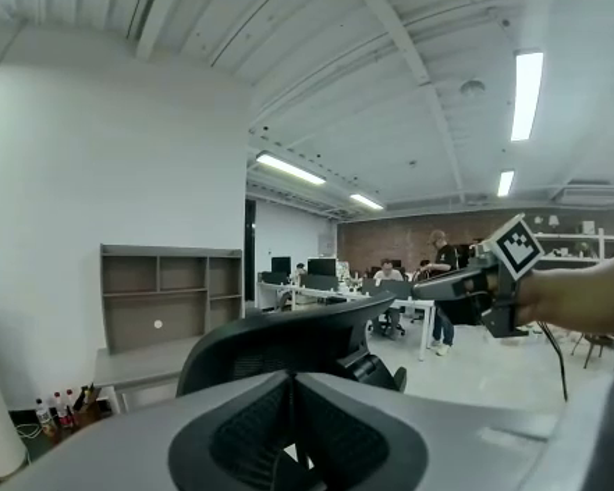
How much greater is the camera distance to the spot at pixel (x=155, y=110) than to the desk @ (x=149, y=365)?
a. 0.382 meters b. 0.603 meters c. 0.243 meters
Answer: a
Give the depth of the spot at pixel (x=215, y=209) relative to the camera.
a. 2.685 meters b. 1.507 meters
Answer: b
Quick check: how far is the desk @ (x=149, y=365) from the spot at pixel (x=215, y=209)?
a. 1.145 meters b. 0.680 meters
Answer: a
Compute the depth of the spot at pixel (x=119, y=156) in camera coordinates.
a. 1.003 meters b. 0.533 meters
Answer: a
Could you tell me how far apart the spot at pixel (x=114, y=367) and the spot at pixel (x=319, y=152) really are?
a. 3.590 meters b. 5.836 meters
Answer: a
